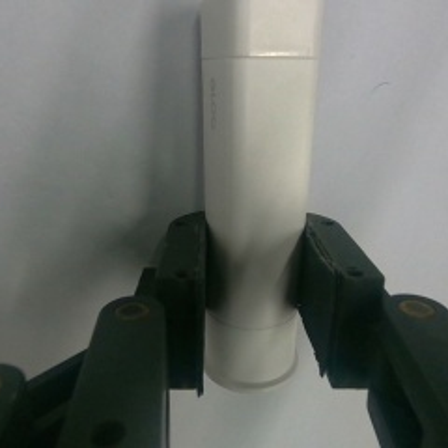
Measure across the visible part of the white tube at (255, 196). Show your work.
True size ~ 2.1 cm
Edge pixels: (204, 196), (307, 196)
Apparent size = 307 - 204 = 103 px
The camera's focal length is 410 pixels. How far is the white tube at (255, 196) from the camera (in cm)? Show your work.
Depth = focal length * true size / apparent size = 410 * 2.1 / 103 = 8.4 cm
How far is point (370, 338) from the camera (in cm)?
7.4
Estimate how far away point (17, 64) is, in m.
0.081
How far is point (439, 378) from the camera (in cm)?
5.4
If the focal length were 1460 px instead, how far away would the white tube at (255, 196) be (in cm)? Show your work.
Depth = focal length * true size / apparent size = 1460 * 2.1 / 103 = 29.8 cm
